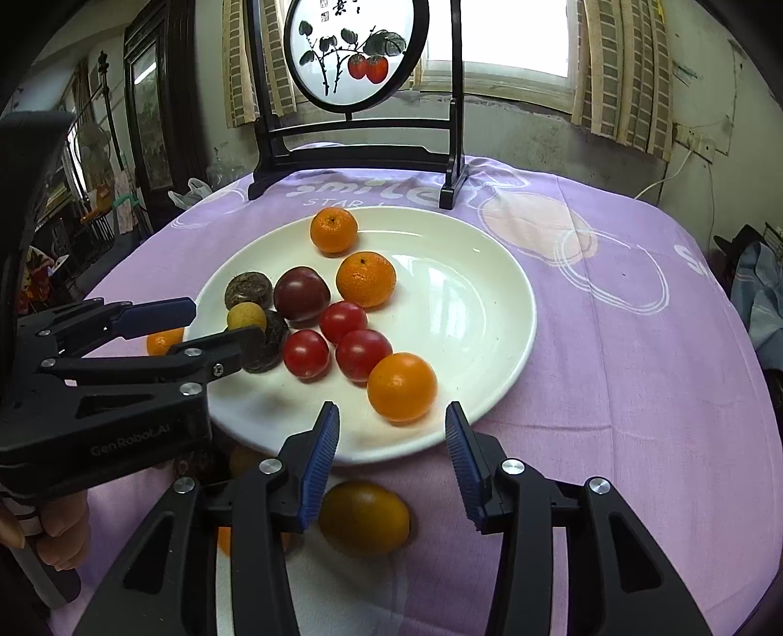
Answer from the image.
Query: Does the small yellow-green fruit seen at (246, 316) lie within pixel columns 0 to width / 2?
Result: yes
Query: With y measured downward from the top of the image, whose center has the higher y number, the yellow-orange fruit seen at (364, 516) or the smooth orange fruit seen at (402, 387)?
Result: the yellow-orange fruit
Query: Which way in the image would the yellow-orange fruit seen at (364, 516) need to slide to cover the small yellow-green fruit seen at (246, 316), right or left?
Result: left
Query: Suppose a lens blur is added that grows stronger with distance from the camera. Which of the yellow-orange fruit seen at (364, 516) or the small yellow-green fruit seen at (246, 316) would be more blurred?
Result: the small yellow-green fruit
